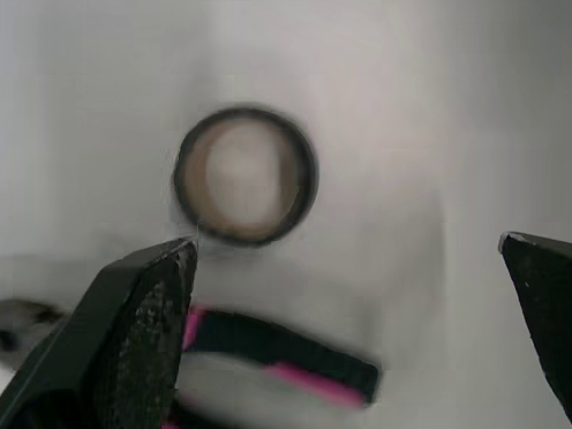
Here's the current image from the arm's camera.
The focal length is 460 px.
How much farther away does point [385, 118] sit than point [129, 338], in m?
0.053 metres.
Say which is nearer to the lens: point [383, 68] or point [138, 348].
Point [138, 348].
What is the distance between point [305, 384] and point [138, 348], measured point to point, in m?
0.067 metres.
